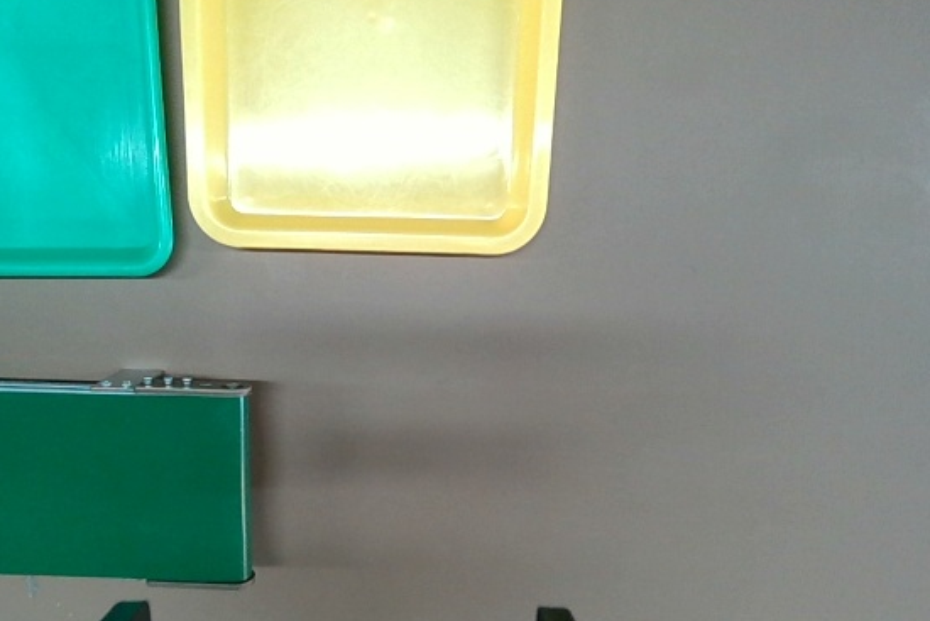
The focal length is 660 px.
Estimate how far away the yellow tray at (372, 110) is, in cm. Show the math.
True span: about 26.3 cm
Edge pixels: (186, 115), (552, 115)
Span in pixels = 552 - 186 = 366 px
Depth = focal length * true span / span in pixels = 660 * 26.3 / 366 = 47.4 cm
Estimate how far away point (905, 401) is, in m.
0.538
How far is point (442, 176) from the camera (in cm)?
50.1
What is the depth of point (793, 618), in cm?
58.4
